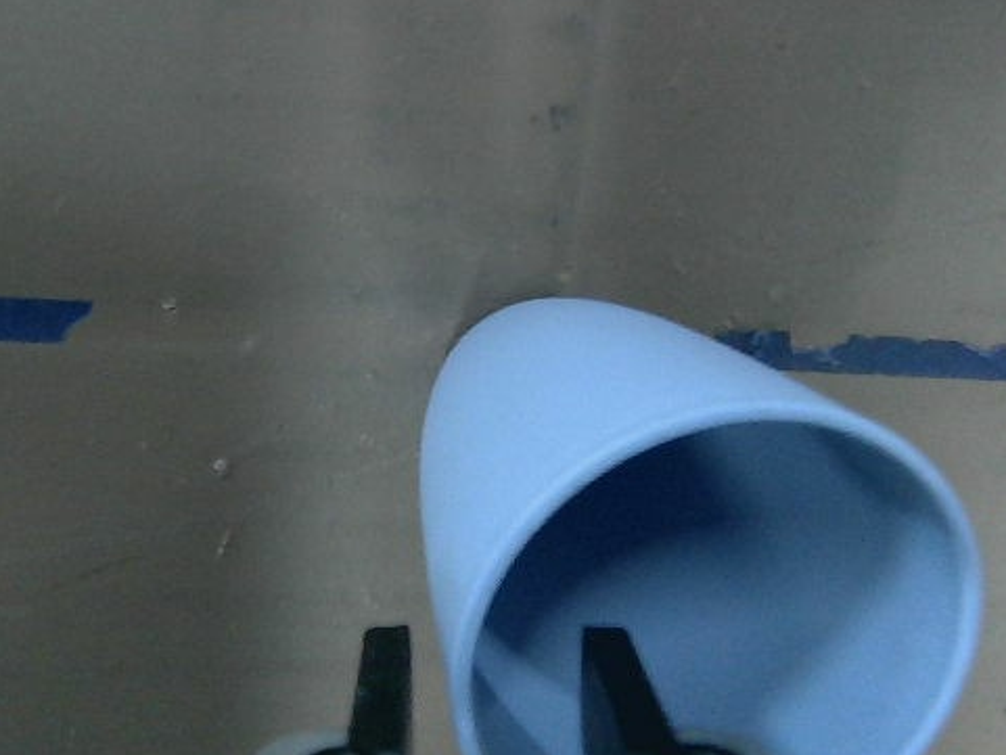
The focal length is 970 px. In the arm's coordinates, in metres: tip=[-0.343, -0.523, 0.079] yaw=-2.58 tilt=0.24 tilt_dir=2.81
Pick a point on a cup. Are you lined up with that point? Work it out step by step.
Cup: at (806, 563)
Spot straight below the gripper: (507, 675)
Error right in the picture: about 0.060 m
Error up in the picture: about 0.009 m
Picture right, in the arm's axes = (cos(yaw), sin(yaw)) = (cos(-2.58), sin(-2.58)) = (-0.846, -0.533)
Picture up, in the arm's axes = (-sin(yaw), cos(yaw)) = (0.533, -0.846)
Move = error right * picture right + error up * picture up = 0.060 * (-0.846, -0.533) + 0.009 * (0.533, -0.846) = (-0.046, -0.040) m
Goal = tip + move = (-0.343, -0.523) + (-0.046, -0.040) = (-0.389, -0.563) m
Length of the move = sqrt((-0.046)^2 + (-0.040)^2) = 0.061 m
Lined up (within 0.02 m)? 0.061 >= 0.02, so no
